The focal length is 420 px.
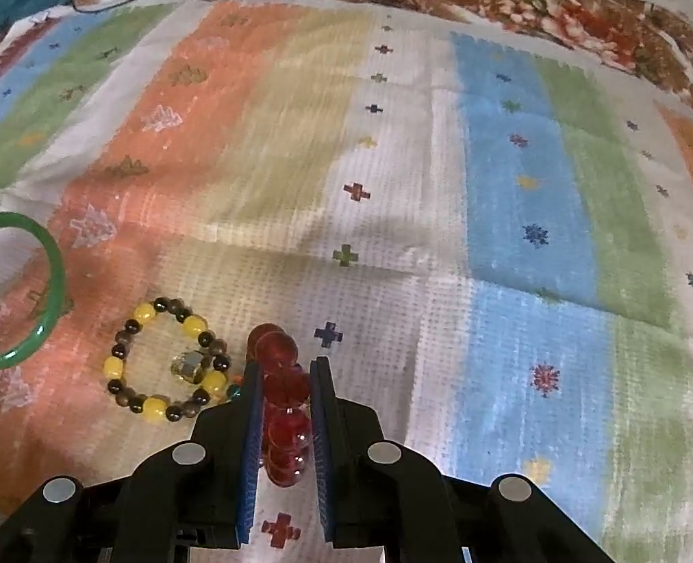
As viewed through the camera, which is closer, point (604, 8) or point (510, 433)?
point (510, 433)

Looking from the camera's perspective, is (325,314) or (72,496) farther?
(325,314)

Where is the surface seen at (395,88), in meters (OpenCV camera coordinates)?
(0.053, -0.190, 0.386)

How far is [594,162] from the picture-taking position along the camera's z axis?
36.4 cm

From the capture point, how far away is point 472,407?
231 millimetres

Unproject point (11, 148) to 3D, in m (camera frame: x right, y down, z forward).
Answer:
(-0.335, -0.136, 0.311)

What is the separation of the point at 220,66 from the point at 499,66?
325mm

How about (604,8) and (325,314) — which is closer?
(325,314)

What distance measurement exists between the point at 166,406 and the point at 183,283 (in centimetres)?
8.3

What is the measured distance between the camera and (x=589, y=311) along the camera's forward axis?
26.8 cm

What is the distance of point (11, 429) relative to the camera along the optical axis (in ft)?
0.613

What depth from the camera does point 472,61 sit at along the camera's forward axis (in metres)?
0.435

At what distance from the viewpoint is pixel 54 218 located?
0.271 m

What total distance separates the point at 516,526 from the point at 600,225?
337 millimetres

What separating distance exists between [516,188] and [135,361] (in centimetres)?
31.3

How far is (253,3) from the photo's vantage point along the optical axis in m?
0.476

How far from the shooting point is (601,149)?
14.90 inches
